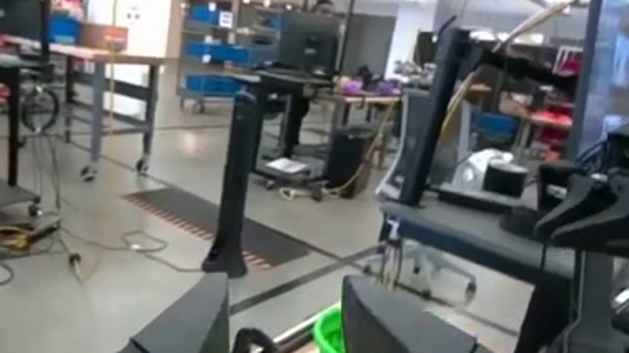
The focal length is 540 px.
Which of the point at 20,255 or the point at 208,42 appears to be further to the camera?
the point at 208,42

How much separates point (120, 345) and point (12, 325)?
19.15 inches

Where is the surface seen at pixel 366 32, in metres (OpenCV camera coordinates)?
(0.504, -1.458, 5.682)

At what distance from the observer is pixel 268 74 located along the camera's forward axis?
483.6cm

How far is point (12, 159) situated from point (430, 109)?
2.958 m

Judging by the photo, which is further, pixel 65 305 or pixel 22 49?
pixel 22 49

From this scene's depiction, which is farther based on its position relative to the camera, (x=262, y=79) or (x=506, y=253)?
(x=262, y=79)

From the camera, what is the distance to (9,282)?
8.116 feet

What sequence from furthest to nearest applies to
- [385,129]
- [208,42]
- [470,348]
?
1. [208,42]
2. [385,129]
3. [470,348]

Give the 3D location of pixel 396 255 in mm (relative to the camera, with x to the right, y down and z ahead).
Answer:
(199, 198, 1374)

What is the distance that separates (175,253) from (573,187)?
9.300ft

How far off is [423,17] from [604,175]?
5.347m

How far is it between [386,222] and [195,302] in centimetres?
123.1

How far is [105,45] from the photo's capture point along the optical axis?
3.791 meters

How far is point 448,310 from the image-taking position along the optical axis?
10.356 ft

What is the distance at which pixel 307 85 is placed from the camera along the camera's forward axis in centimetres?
481.8

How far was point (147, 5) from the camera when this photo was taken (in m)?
4.914

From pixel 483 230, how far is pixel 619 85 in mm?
403

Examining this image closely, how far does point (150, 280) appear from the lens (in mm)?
2785

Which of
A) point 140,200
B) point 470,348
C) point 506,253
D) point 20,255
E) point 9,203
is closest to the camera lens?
point 470,348

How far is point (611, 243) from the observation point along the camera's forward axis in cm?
49.9

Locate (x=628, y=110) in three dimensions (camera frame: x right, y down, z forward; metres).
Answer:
(0.692, -0.144, 1.314)

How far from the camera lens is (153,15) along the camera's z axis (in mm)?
4937
